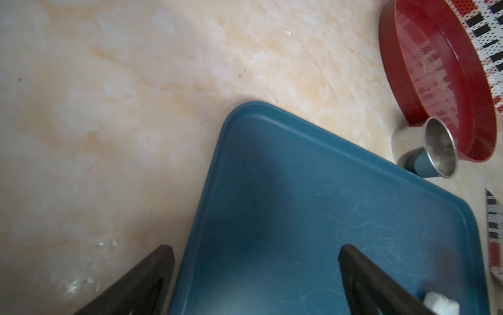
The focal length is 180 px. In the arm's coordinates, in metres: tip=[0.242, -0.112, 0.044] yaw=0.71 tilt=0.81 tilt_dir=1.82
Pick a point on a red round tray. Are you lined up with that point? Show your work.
Red round tray: pixel (433, 69)
Where the gripper would land if lowered straight down: (235, 243)
Gap right in the image ≈ 0.369 m
Gap up in the image ≈ 0.242 m
Image right, in the arm's axes = (cos(yaw), sin(yaw)) = (cos(0.71), sin(0.71)) = (0.758, 0.652)
Image up, in the arm's axes = (-sin(yaw), cos(yaw)) = (-0.652, 0.758)
Move = gap right × image right + gap up × image up = 0.369 × (0.758, 0.652) + 0.242 × (-0.652, 0.758) = (0.122, 0.424) m
Goal = tip + move = (0.242, -0.112) + (0.122, 0.424) = (0.364, 0.312) m
Length of the move = √(0.122² + 0.424²) = 0.441 m
Lined up (within 0.02 m)? 0.441 ≥ 0.02, so no
